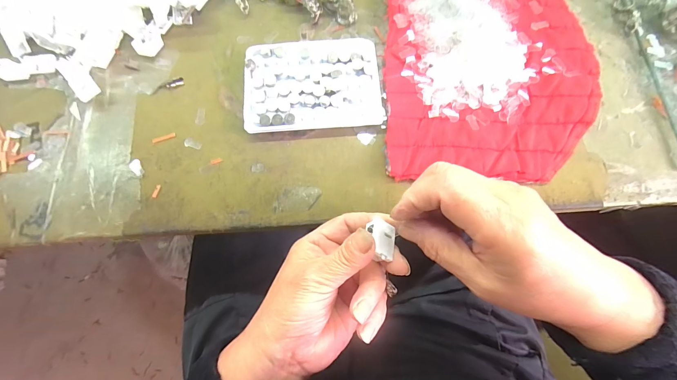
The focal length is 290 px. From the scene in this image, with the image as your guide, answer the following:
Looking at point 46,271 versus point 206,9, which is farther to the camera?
point 46,271

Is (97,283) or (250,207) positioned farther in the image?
(97,283)

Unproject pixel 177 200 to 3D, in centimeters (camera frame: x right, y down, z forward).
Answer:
(-14.7, 1.0, 26.8)

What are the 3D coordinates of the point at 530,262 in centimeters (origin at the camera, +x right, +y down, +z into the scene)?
(9.2, 3.5, 14.1)

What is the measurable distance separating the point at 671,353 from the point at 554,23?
1.016 feet

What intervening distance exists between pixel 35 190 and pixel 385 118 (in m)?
0.330

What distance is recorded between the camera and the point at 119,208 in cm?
26.5

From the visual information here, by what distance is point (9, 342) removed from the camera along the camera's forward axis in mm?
925

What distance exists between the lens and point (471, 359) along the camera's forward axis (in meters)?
0.314

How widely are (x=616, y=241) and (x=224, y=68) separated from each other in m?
0.742

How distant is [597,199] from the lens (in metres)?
0.265

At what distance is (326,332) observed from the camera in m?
0.206

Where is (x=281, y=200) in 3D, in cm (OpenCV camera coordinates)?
(-5.2, 1.0, 26.9)

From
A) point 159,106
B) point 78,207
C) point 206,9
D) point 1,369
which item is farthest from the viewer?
point 1,369

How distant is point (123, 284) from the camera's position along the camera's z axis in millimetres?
969

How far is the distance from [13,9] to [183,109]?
0.701 ft

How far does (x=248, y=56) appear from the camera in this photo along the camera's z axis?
294mm

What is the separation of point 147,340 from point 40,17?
3.107 ft

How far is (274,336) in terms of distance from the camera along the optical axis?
188 millimetres

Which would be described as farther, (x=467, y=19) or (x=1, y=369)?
(x=1, y=369)

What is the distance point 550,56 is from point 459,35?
94 millimetres

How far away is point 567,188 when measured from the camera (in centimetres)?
26.7

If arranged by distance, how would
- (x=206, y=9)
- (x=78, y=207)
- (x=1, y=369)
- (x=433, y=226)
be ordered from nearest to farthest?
(x=433, y=226) → (x=78, y=207) → (x=206, y=9) → (x=1, y=369)
